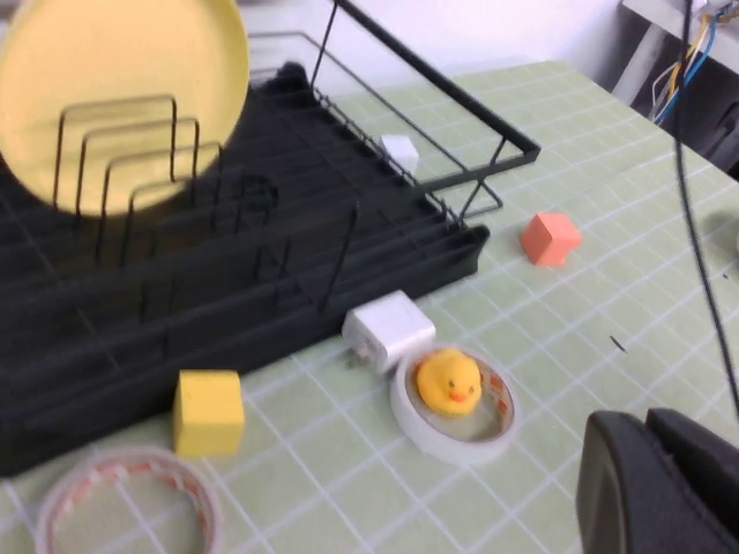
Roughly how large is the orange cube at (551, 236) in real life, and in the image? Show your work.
True size ≈ 5.7 cm
Endpoints: (532, 262), (567, 217)
Apparent size = sqrt((567 - 532)^2 + (262 - 217)^2) = 57 px
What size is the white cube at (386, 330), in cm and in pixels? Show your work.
True size ≈ 6.3 cm
Endpoints: (352, 350), (421, 311)
Apparent size = sqrt((421 - 352)^2 + (350 - 311)^2) = 79 px
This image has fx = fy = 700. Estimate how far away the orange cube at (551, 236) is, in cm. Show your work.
Depth = focal length * true size / apparent size = 700 * 5.7 / 57 = 70.0 cm
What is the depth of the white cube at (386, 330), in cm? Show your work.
Depth = focal length * true size / apparent size = 700 * 6.3 / 79 = 55.8 cm
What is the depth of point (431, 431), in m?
0.474
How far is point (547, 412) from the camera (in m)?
0.543
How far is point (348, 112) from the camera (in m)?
0.798
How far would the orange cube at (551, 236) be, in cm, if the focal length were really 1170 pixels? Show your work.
Depth = focal length * true size / apparent size = 1170 * 5.7 / 57 = 117.0 cm
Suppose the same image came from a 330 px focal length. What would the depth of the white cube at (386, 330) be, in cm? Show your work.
Depth = focal length * true size / apparent size = 330 * 6.3 / 79 = 26.3 cm
